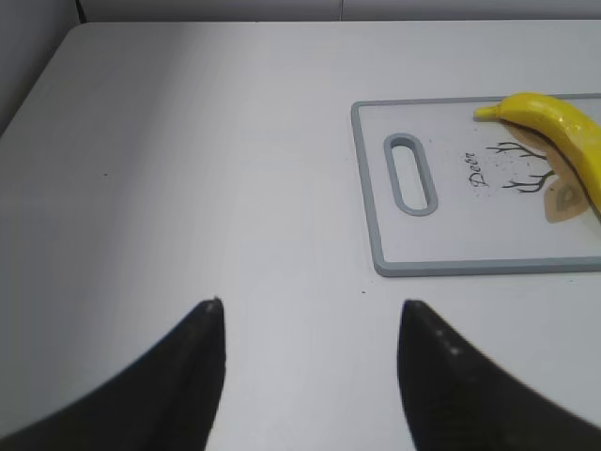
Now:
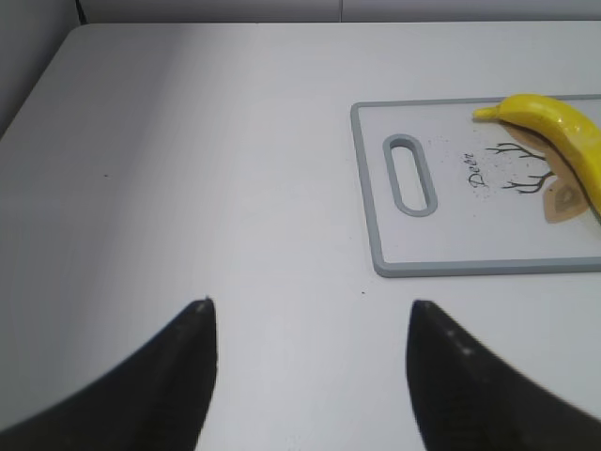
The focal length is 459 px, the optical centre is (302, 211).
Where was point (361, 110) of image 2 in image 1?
[361, 109]
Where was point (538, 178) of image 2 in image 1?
[539, 178]
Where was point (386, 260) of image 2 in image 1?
[386, 260]
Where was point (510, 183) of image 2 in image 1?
[511, 182]
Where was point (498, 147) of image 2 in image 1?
[499, 147]
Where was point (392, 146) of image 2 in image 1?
[392, 145]
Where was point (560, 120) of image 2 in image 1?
[561, 119]
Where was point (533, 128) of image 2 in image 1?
[534, 127]
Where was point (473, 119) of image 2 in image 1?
[474, 118]
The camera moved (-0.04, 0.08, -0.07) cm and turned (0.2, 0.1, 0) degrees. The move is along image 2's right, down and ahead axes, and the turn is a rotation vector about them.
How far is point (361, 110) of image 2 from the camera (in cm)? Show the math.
Match in image 1: (361, 109)
Lens distortion: small
Corrected for the turn = (361, 109) rotated by (-0.2, -0.1, 0) degrees = (360, 111)
Disparity in x = 360 - 361 = -1 px, too small to triangulate
Depth by eye ~ 52.5 cm
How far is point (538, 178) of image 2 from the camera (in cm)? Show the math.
Match in image 1: (539, 178)
Lens distortion: small
Corrected for the turn = (539, 178) rotated by (-0.2, -0.1, 0) degrees = (538, 180)
Disparity in y = 180 - 178 = 2 px, too small to triangulate
Depth by eye ~ 45.1 cm
